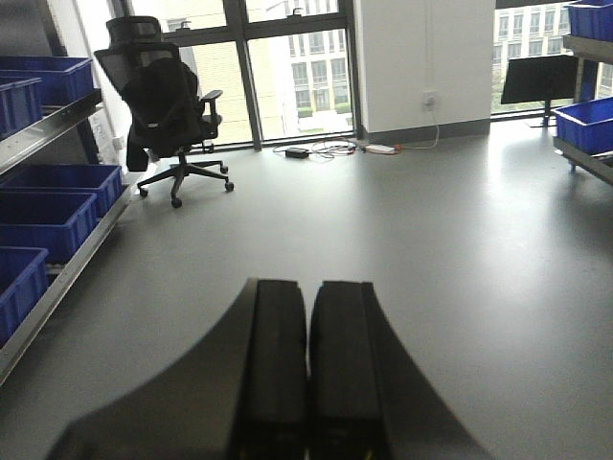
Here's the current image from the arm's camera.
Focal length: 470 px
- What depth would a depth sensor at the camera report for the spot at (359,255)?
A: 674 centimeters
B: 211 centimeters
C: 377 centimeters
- B: 211 centimeters
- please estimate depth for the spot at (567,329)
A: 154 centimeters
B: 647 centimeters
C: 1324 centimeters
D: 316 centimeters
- A: 154 centimeters
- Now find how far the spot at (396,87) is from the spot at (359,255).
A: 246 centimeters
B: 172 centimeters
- B: 172 centimeters
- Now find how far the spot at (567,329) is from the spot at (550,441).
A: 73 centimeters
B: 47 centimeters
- B: 47 centimeters
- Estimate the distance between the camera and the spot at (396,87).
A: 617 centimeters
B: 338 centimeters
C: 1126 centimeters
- B: 338 centimeters
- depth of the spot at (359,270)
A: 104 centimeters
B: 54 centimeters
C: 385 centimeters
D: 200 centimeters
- D: 200 centimeters
